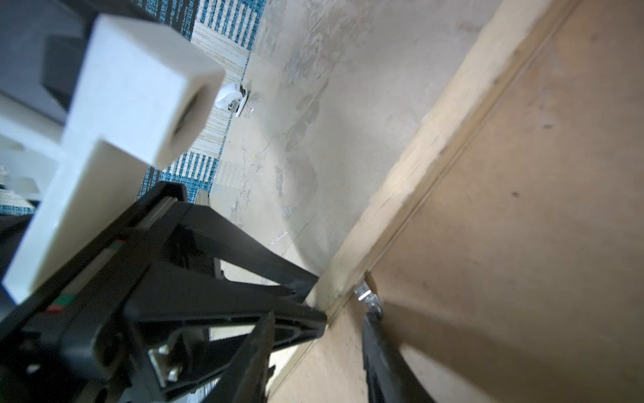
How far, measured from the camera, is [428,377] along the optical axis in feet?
0.267

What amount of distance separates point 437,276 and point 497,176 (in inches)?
1.52

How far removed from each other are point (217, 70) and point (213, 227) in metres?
0.074

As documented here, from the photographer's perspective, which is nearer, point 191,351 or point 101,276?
point 101,276

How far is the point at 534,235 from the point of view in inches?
2.50

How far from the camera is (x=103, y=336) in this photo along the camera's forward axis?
0.219 feet

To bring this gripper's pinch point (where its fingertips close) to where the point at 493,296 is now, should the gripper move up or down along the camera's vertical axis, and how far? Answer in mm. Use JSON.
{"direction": "up", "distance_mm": 22}

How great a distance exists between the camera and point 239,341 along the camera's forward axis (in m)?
0.115

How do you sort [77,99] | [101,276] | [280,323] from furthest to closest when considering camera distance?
1. [280,323]
2. [101,276]
3. [77,99]

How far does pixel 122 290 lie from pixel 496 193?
128 mm

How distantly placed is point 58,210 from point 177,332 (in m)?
0.054

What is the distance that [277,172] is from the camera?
234mm

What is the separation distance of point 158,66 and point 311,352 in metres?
0.142

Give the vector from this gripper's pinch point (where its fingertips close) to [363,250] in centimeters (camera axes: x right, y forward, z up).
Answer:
(2.0, 0.2, 3.0)

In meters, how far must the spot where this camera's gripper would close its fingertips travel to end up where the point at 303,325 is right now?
0.017

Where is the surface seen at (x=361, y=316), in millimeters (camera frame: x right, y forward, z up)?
(20, 105, -51)

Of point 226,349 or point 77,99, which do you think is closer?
point 77,99

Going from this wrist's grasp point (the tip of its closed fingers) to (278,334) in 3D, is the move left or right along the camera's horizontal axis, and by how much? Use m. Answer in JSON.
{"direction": "left", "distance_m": 0.018}

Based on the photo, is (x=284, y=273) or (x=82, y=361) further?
(x=284, y=273)

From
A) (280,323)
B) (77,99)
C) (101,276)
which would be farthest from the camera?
(280,323)

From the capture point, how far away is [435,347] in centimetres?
8.1

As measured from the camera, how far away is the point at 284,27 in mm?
295

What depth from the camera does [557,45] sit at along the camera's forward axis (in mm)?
66

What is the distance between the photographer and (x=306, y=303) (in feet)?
0.406

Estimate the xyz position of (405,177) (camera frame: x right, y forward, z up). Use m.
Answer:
(0.032, 0.083, 0.007)

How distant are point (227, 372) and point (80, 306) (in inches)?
2.01

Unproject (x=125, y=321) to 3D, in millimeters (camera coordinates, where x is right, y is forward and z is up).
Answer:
(-64, 75, -38)
